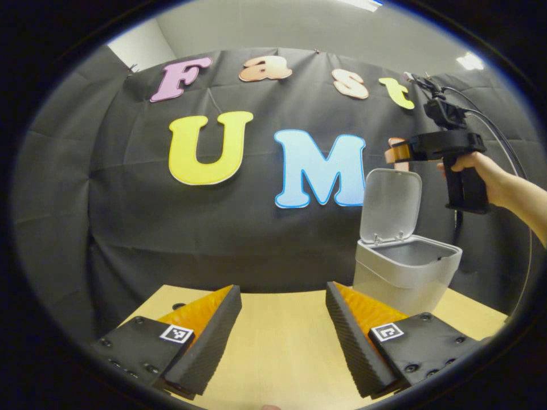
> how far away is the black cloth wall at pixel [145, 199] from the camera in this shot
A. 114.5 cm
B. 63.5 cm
B.
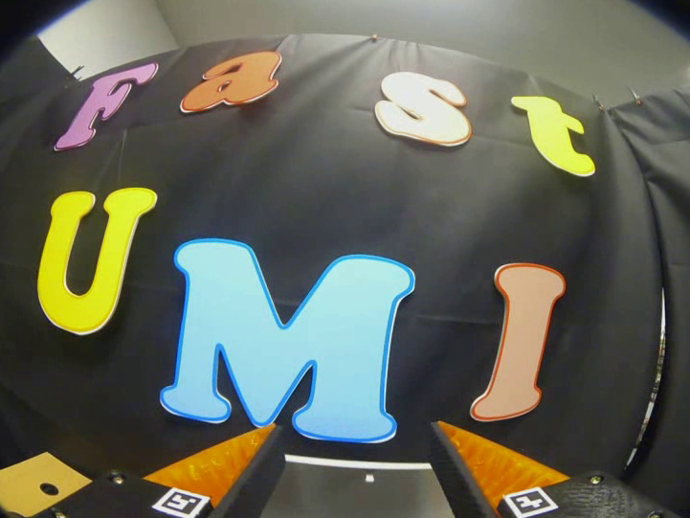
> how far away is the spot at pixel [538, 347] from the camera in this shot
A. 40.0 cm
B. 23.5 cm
A.
